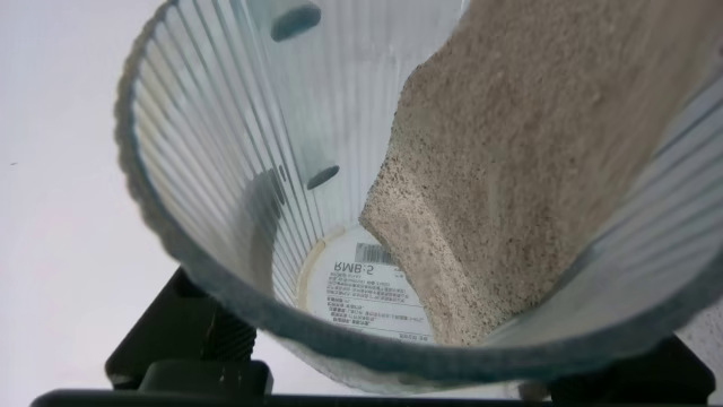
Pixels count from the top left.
- does the spot at pixel <75, 70> sit further than 20 cm away from the lens
- yes
- does the spot at pixel <58, 279> sit further than 73 cm away from the lens
- no
- does the spot at pixel <25, 106> sit further than 63 cm away from the lens
- no
- does the spot at pixel <79, 326> sit further than 80 cm away from the lens
- no
